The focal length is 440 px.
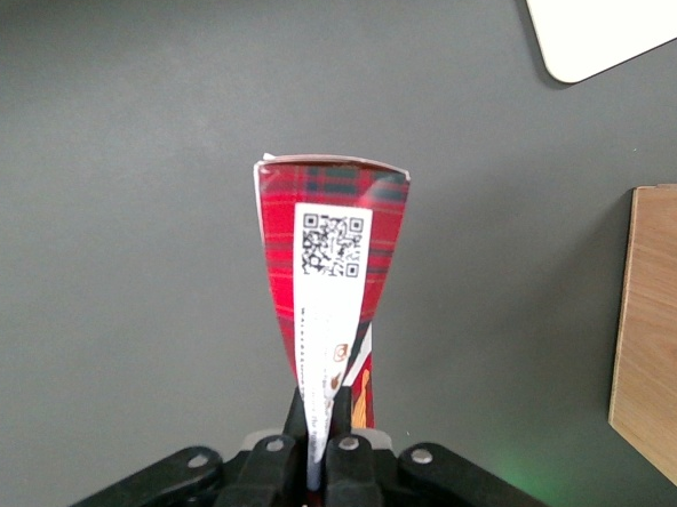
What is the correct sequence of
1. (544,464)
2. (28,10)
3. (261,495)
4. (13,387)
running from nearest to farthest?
(261,495)
(28,10)
(13,387)
(544,464)

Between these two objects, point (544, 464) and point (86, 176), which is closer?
point (86, 176)

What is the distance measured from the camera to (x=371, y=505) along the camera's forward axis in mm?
84

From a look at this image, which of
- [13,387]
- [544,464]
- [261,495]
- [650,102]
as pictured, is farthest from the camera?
[544,464]

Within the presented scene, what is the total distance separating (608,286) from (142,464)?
0.696 metres

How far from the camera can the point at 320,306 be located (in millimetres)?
109

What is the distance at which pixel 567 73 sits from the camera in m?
0.529

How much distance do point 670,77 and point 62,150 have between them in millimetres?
738

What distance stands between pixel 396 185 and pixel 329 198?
0.018 meters

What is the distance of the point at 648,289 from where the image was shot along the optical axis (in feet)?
1.808

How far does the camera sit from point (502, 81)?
53.0 centimetres

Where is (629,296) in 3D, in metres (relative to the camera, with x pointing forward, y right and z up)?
(0.585, 0.395, -0.058)

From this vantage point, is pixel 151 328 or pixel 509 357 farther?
pixel 509 357

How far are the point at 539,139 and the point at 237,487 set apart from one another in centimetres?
56.4

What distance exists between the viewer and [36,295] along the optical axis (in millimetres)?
560

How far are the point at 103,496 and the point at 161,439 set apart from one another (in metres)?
0.589

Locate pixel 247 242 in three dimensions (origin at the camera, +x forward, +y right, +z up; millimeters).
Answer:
(558, -113, 14)

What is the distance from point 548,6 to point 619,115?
0.531ft

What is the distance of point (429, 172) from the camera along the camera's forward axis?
21.64 inches

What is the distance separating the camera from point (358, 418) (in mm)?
168

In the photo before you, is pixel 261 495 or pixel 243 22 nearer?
pixel 261 495

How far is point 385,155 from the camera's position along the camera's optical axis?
542 millimetres

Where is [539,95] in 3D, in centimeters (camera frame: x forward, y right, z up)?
(53.6, 24.5, 19.4)
